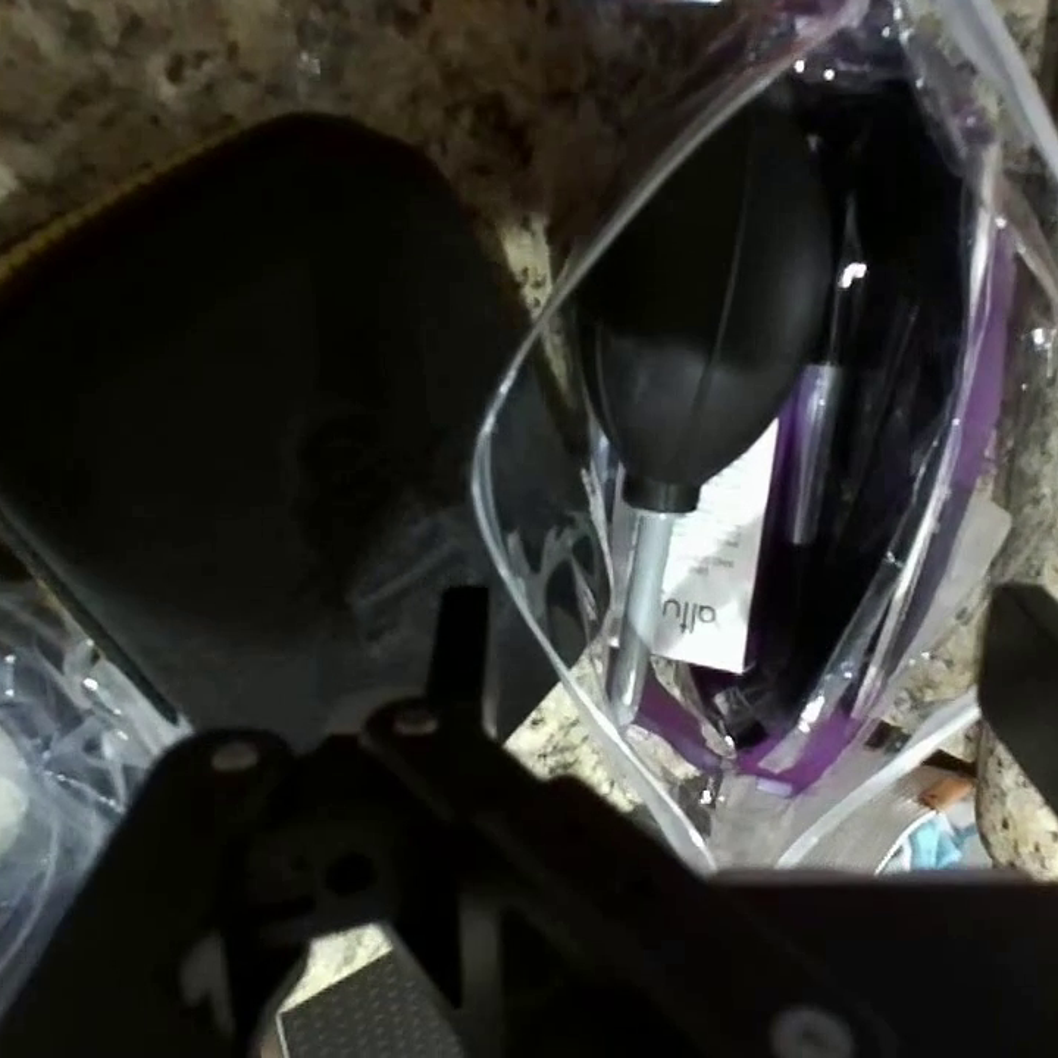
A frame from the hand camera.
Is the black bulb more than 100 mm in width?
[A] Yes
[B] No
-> B
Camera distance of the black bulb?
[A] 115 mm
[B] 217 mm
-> B
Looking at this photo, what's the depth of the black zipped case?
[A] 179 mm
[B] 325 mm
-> A
